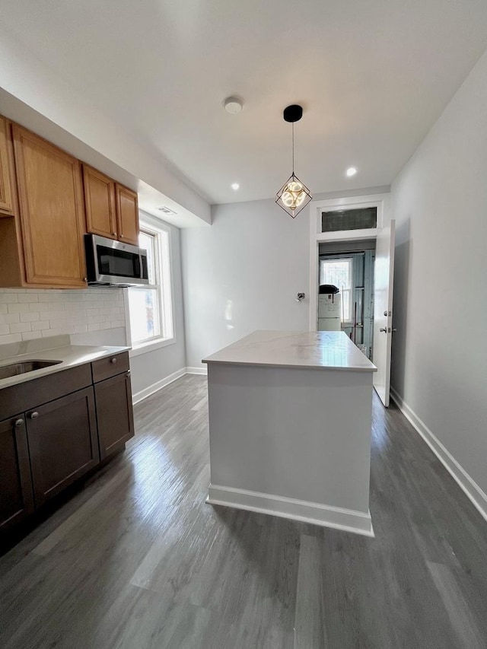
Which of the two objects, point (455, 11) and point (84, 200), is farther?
point (84, 200)

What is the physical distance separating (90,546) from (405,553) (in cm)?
160

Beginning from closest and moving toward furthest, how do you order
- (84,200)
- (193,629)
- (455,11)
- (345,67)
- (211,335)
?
(193,629) → (455,11) → (345,67) → (84,200) → (211,335)

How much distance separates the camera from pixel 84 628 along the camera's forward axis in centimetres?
102

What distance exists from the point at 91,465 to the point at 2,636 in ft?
2.85

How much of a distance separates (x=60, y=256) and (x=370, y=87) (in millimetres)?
2505

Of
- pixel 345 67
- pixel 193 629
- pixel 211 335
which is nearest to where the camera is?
pixel 193 629

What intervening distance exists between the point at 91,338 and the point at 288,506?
2254 mm

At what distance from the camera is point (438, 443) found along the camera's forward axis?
208cm

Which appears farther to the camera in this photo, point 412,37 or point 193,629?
point 412,37

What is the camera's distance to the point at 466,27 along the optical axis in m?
1.41

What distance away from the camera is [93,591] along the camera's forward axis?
45.5 inches

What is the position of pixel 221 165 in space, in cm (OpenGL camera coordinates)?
(-24, 175, -289)

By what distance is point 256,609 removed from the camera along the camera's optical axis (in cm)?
108

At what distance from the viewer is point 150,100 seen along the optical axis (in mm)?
1913

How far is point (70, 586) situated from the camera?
3.87 feet

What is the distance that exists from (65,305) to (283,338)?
1.93 metres

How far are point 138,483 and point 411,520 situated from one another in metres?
1.72

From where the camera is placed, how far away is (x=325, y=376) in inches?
55.4

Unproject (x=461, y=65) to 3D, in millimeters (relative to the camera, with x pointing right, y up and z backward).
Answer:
(1374, 1631, -1655)

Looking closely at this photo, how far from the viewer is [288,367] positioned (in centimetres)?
142

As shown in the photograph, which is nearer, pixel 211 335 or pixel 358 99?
pixel 358 99

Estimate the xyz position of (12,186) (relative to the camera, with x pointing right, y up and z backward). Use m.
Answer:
(-1.40, 0.84, -1.59)
